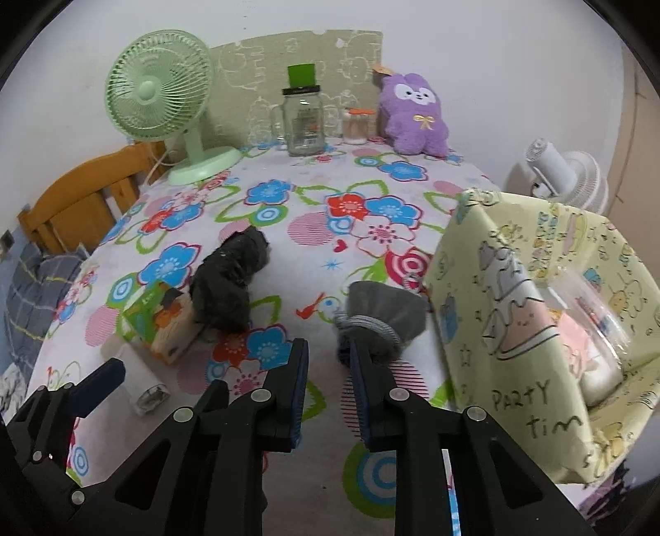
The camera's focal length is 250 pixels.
What is the distance between the camera and the spot at <286, 439> (cm)? Just the number.
Answer:
6.7
What is the distance between the camera and the spot at <129, 289> (cm)? Just the number.
Answer:
22.8
What is the distance between the camera and the spot at <345, 250> (cm)? Just the number.
Answer:
24.7
What is the distance between the camera and the spot at <201, 335> (cm)? Just the number.
Answer:
18.7
